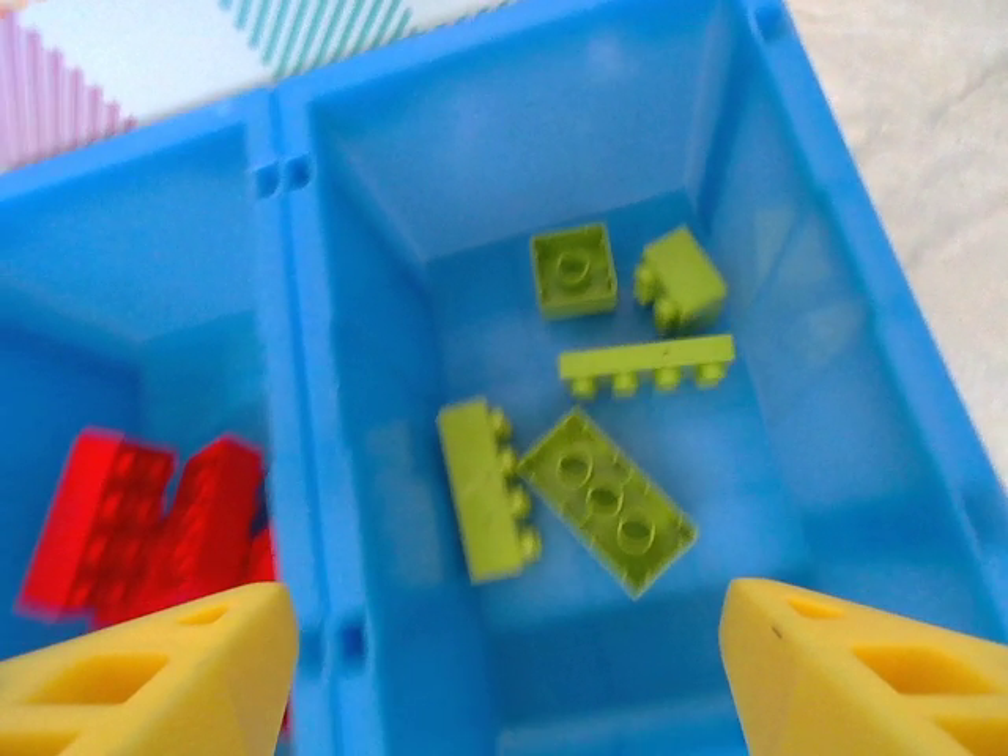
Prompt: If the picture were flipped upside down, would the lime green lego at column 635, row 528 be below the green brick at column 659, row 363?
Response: no

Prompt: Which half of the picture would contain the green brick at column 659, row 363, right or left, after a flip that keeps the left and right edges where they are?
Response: right

